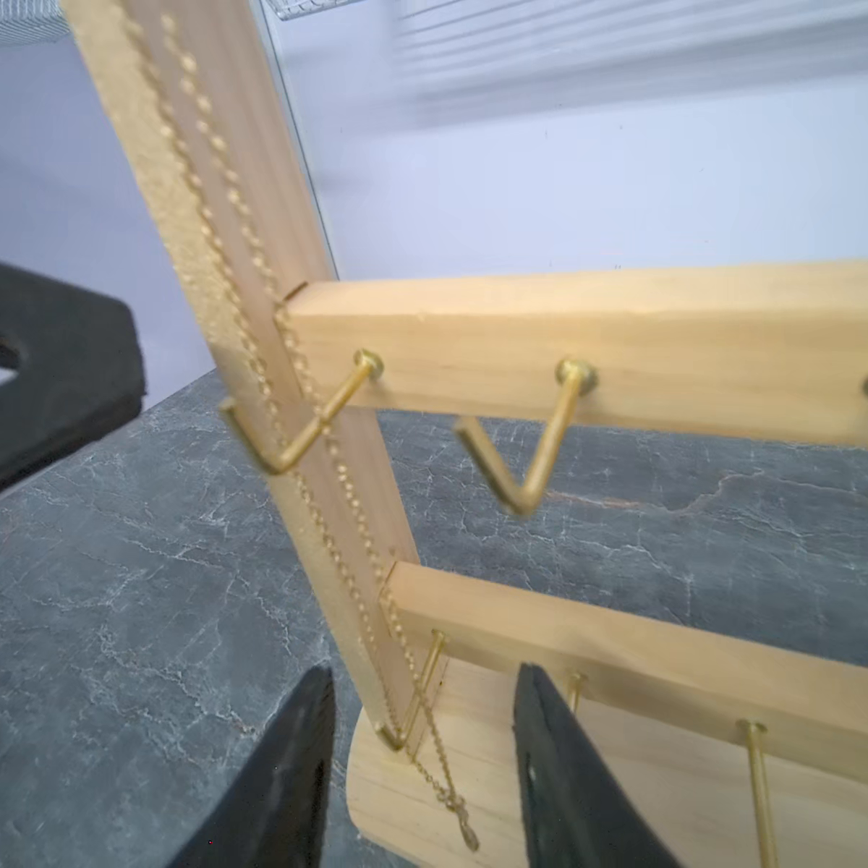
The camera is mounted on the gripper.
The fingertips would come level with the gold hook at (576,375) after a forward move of 0.4 inches.
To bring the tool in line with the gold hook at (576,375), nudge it right.
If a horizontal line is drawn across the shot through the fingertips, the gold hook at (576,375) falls above it.
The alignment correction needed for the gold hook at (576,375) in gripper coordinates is 1.0 inches right and 2.3 inches up.
